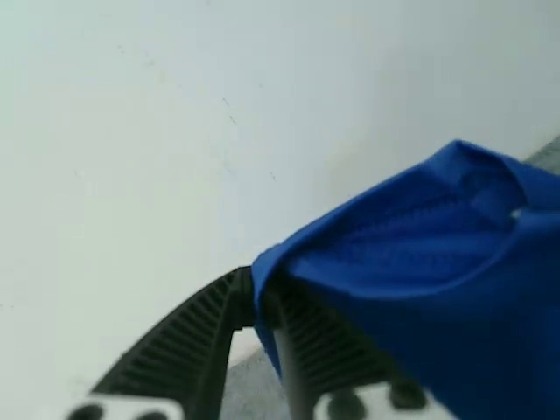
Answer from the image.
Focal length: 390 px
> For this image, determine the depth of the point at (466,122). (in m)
0.339 meters
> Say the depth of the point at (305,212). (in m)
0.341 meters
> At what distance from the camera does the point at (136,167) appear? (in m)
0.339 meters
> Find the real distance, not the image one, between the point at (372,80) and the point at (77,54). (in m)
0.249 meters
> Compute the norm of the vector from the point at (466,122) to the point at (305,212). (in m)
0.157 meters
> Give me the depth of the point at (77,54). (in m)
0.333 meters
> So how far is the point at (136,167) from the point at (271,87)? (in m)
0.134 meters
